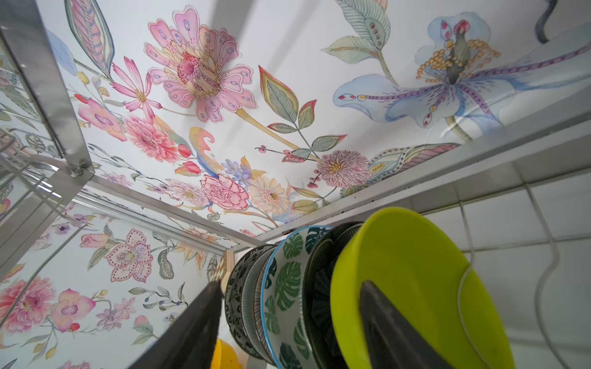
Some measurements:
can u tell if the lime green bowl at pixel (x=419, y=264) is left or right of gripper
Right
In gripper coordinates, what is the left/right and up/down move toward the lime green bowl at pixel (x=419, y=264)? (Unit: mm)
Right 96 mm and down 33 mm
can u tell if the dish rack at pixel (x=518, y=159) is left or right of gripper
Right
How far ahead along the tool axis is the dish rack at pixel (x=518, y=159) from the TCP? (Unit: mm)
~65 mm
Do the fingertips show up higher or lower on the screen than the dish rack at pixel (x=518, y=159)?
Lower
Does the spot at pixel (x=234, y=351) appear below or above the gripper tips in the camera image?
Below
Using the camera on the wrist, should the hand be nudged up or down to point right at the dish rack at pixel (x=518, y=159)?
Up
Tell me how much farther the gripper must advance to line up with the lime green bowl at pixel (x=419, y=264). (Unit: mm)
~43 mm
